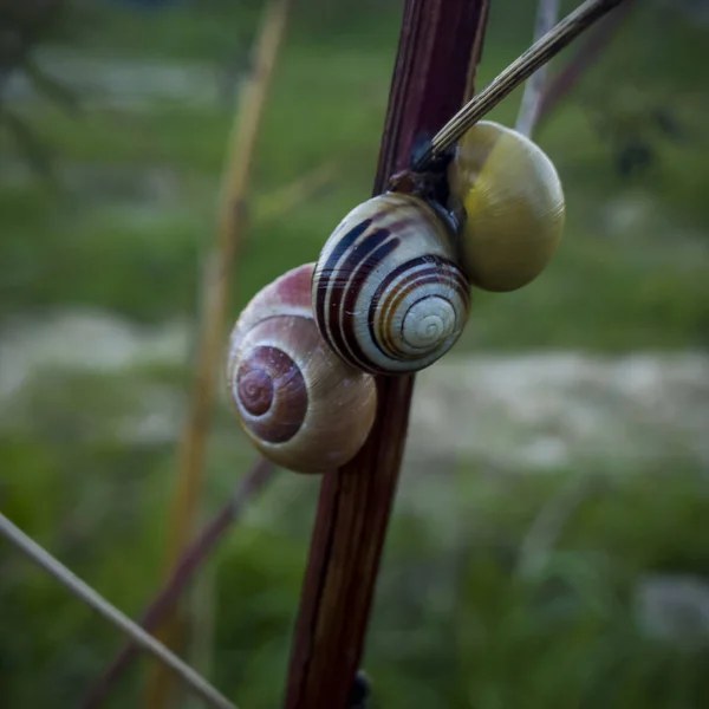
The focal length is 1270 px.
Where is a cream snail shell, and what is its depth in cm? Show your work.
Position in the image: (296, 382)
Edge pixels: (262, 290), (326, 469)
Size in the image = √((326 − 262)² + (469 − 290)²) = 190 px
Actual size ≈ 2.0 cm
Distance from the camera = focal length × actual size ÷ size in the image = 1270 × 2.0 ÷ 190 = 13.4 cm
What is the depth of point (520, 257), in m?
0.12
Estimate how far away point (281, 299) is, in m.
0.14
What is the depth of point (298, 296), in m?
0.13
